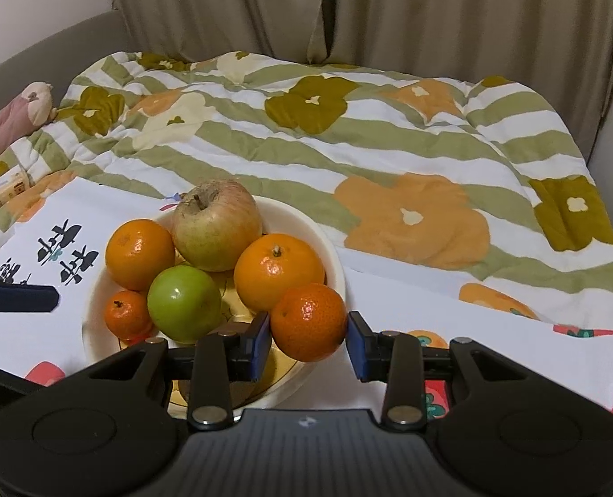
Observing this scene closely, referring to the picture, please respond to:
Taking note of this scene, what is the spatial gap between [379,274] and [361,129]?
0.502 m

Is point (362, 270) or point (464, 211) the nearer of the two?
point (362, 270)

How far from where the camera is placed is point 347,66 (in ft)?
3.381

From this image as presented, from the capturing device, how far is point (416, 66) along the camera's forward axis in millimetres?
1009

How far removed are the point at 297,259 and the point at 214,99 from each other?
857mm

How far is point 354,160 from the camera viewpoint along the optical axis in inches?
25.96

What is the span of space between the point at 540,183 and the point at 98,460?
0.794m

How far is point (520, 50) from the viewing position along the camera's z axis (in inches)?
30.98

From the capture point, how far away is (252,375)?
9.4 centimetres

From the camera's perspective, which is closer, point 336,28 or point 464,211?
point 464,211

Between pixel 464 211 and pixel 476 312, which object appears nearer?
pixel 476 312

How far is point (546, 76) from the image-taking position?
31.66 inches

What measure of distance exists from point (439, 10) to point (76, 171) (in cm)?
124.4

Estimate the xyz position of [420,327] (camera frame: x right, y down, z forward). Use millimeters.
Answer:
(82, 58, 226)

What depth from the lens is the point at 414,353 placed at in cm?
8.6

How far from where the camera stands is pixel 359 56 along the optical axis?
1050 millimetres

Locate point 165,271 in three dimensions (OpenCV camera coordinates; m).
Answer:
(-0.095, 0.016, 0.209)
